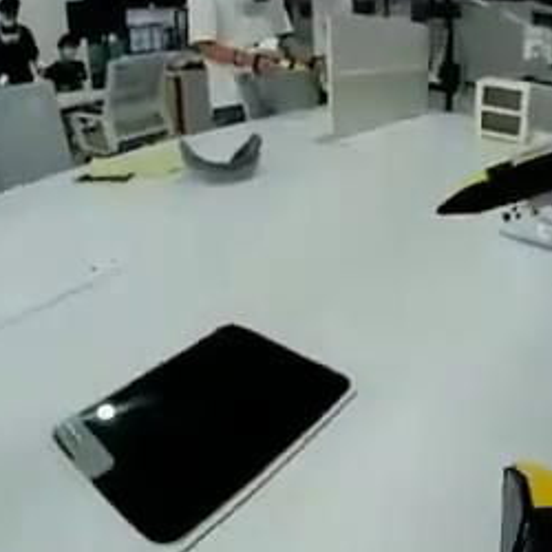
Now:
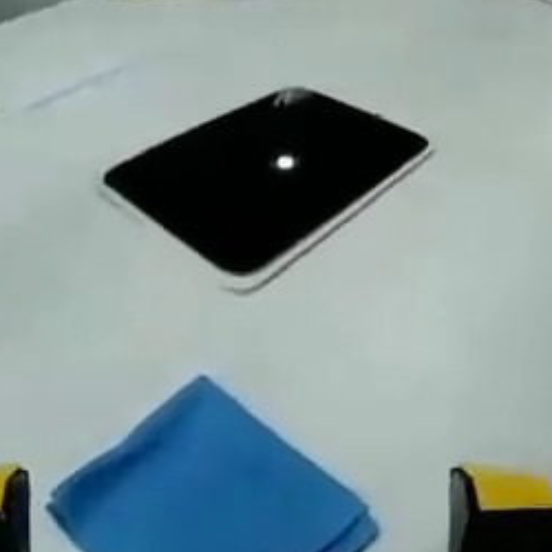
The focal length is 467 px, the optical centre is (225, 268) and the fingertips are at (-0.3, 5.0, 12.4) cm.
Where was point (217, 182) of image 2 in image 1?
[153, 445]
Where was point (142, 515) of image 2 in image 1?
out of view
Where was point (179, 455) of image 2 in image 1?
out of view
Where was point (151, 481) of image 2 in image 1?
out of view
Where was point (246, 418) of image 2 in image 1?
out of view
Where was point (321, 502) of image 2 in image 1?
out of view
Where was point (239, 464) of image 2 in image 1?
out of view
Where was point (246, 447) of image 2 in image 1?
out of view
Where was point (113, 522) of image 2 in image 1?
out of view
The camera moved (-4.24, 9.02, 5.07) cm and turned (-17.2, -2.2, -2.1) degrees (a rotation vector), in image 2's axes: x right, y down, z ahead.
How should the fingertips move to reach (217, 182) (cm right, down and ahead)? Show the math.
Same point in image 1: (153, 445)
Lens distortion: too large to triangulate
Depth ~ 32.7 cm
Right of the camera = (x - centre x) * depth / focal length = (217 - 225) * 32.7 / 467 = -0.6 cm
Down from the camera = (y - centre y) * depth / focal length = (182 - 268) * 32.7 / 467 = -6.0 cm
Offset = (right, down, depth) - fingertips = (-0.6, -6.0, 32.7) - (-0.3, 5.0, 12.4) = (-0.3, -11.0, 20.3) cm
Is that point where the fingertips would close? no
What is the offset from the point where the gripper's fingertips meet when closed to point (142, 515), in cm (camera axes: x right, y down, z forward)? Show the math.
Same point in image 1: out of view, so can't triangulate
Depth ~ 16.5 cm
Right of the camera ~ -3.3 cm
Down from the camera ~ 9.8 cm
Offset = (right, down, depth) - fingertips = (-3.3, 9.8, 16.5) - (-0.3, 5.0, 12.4) = (-3.0, 4.8, 4.1) cm
Is that point where the fingertips would close? no
